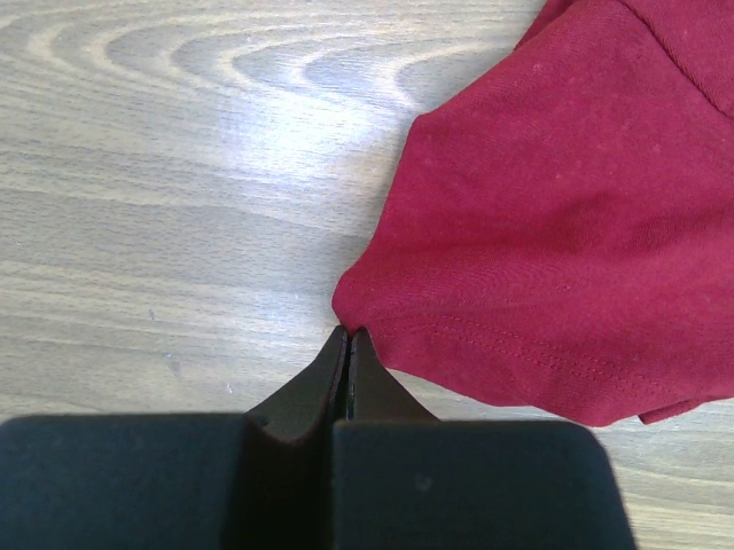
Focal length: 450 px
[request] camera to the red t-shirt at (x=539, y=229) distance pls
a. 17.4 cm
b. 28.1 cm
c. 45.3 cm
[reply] a. 17.4 cm
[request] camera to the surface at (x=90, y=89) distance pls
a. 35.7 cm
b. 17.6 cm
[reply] b. 17.6 cm
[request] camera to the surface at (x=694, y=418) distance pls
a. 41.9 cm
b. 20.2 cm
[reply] b. 20.2 cm
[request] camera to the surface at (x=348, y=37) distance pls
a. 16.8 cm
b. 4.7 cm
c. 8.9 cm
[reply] a. 16.8 cm
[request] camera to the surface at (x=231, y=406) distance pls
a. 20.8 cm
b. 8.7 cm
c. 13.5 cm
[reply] a. 20.8 cm
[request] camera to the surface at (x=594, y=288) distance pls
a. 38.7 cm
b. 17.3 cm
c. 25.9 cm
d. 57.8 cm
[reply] b. 17.3 cm
